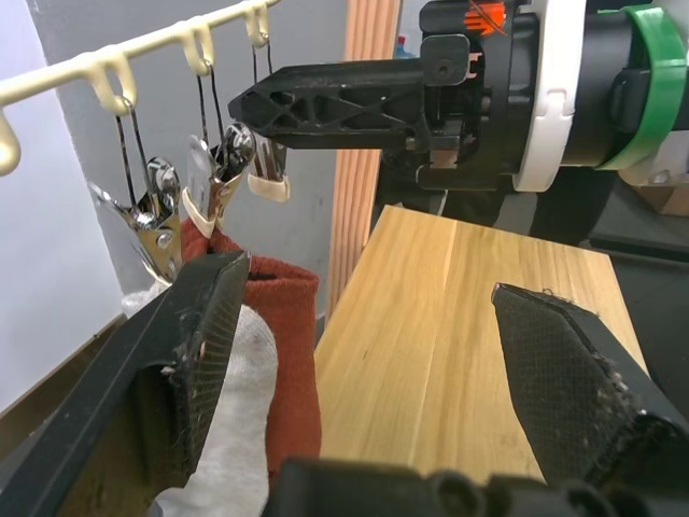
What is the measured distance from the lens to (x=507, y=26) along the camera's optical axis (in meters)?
0.12

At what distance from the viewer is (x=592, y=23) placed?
0.12 meters

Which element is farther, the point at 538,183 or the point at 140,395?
the point at 538,183

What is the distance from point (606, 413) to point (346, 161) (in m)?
0.53

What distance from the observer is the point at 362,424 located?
1.178ft

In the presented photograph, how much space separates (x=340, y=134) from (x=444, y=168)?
3.7 centimetres

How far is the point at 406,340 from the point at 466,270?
0.452 feet

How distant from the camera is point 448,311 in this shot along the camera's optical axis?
1.510 feet

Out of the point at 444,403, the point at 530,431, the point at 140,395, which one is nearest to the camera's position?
the point at 140,395

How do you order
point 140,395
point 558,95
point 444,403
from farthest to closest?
1. point 444,403
2. point 558,95
3. point 140,395

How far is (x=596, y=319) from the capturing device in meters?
0.08

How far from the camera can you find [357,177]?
0.58 metres

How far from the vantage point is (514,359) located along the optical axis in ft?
0.32

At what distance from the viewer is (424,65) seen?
0.12 metres

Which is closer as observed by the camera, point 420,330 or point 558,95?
point 558,95

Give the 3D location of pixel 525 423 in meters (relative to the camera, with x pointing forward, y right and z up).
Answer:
(0.087, 0.039, -0.035)

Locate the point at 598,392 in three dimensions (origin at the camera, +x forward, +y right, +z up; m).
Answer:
(0.067, 0.042, -0.022)

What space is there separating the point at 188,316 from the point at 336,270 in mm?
544

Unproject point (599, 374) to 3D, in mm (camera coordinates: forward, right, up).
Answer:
(67, 42, -19)

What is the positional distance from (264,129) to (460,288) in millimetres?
386

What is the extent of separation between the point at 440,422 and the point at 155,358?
13.47 inches

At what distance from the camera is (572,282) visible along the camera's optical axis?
0.50 metres

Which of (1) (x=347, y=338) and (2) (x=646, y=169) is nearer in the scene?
(2) (x=646, y=169)
